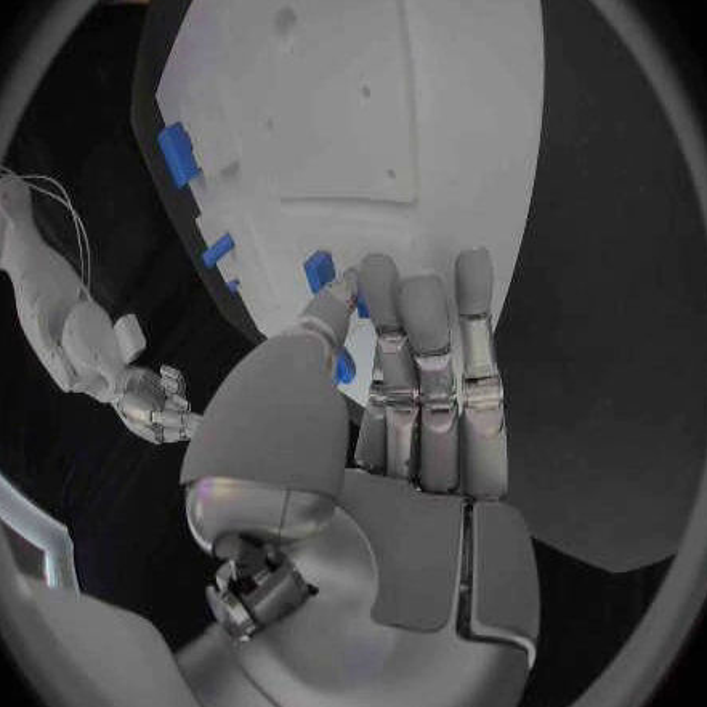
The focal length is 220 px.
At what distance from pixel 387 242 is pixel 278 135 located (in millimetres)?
94

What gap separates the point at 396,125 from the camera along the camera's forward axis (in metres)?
0.08

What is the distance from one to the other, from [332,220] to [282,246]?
0.231ft

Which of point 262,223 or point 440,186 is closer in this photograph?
point 440,186

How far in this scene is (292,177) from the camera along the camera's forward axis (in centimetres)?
12.8

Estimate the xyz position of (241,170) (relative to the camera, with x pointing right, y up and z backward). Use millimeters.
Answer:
(-97, 127, -149)

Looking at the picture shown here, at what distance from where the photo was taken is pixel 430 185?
9.4cm

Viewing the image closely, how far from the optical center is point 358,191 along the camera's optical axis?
0.11 m

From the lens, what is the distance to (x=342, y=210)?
0.13 m

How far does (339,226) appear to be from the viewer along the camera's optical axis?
5.51 inches

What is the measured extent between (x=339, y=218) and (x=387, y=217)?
0.04m

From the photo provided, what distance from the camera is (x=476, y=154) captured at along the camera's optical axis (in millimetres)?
73

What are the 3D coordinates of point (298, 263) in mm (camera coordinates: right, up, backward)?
(-50, 66, -190)

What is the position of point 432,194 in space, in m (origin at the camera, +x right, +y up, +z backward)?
(0.041, 0.065, -0.097)

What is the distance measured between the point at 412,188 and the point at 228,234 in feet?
0.73

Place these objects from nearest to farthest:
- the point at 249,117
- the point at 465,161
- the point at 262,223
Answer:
the point at 465,161
the point at 249,117
the point at 262,223

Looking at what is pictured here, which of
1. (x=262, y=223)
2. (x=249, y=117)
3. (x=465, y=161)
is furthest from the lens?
(x=262, y=223)

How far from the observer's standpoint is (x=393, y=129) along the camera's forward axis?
0.08 m

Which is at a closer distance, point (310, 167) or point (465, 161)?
point (465, 161)

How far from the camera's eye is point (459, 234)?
10.1 centimetres

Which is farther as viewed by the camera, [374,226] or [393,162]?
[374,226]

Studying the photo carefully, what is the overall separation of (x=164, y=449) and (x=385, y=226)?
1.21 metres

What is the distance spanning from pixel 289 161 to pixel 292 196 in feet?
0.07
